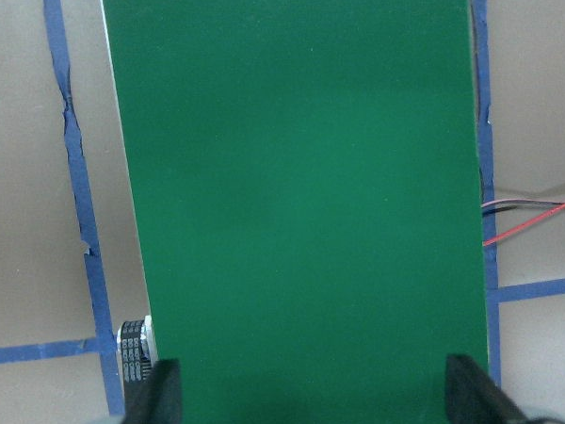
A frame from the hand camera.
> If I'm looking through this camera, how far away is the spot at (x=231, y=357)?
19.5 cm
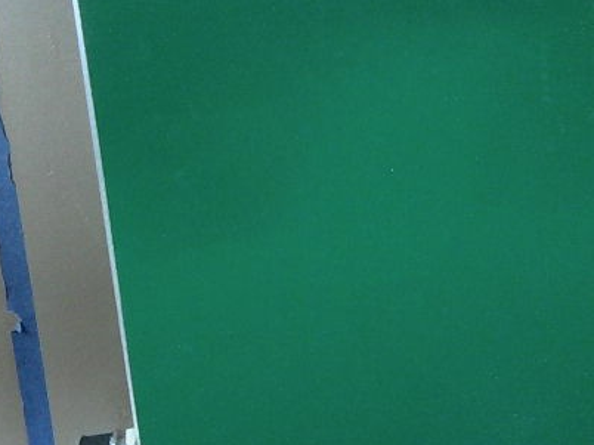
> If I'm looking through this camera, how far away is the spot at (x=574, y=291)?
20.5 cm
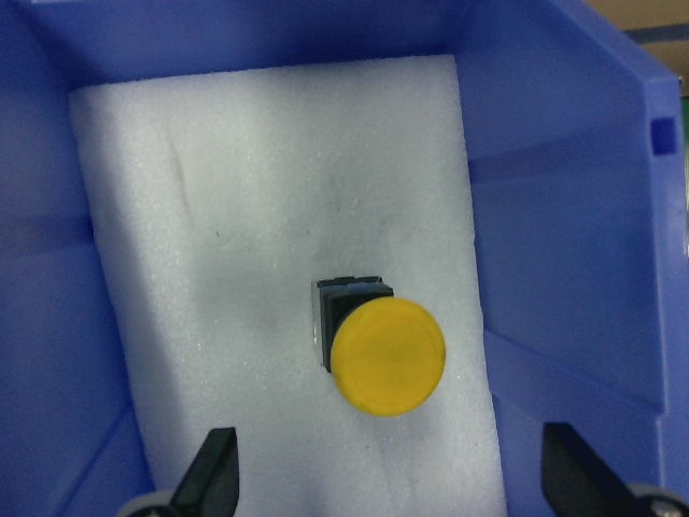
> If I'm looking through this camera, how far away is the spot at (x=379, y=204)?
23.4 cm
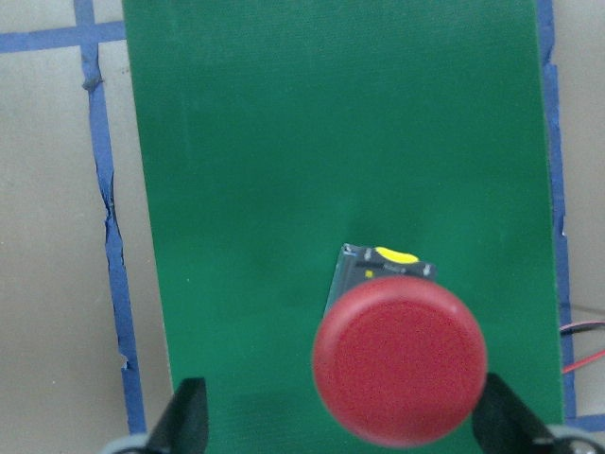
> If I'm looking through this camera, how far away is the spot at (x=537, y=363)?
16.5 cm
